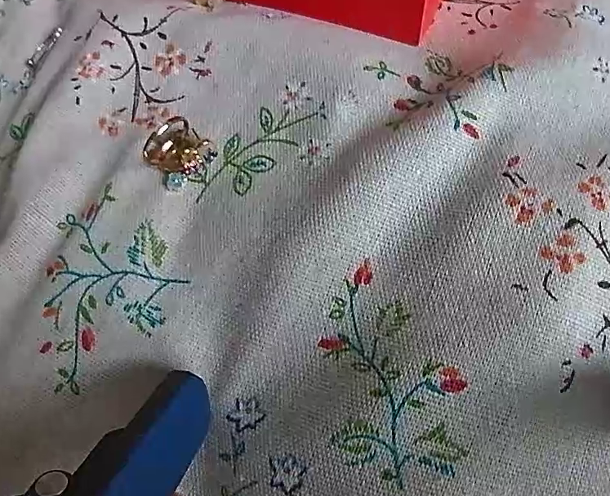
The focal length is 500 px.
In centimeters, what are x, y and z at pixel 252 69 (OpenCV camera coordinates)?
(-1.8, -5.4, 14.8)

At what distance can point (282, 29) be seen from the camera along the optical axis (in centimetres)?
15.3

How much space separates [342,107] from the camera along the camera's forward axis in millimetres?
138

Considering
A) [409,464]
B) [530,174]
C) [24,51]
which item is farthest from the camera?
[24,51]

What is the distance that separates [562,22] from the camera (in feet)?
0.448

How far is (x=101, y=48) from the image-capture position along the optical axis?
0.161 metres

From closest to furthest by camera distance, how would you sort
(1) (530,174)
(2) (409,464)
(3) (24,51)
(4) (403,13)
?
(2) (409,464) → (1) (530,174) → (4) (403,13) → (3) (24,51)

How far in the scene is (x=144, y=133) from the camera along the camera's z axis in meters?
0.145

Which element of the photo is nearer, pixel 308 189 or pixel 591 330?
pixel 591 330

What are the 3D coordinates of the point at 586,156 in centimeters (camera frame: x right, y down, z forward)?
(7.4, -2.5, 11.7)

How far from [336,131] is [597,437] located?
102mm

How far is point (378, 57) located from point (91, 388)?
0.123 m

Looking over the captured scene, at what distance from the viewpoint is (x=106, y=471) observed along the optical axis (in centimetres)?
7.6

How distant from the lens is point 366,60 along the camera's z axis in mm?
144

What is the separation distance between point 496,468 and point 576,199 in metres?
0.069

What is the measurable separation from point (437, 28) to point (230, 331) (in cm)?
11.6

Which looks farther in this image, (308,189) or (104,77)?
(104,77)

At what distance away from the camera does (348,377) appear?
109mm

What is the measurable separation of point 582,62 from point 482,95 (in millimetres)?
37

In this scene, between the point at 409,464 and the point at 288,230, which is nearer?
the point at 409,464

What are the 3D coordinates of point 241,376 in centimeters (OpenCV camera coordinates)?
(-1.5, 2.9, 11.3)

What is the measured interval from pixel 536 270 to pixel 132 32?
0.153 m

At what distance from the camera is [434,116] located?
0.127 m
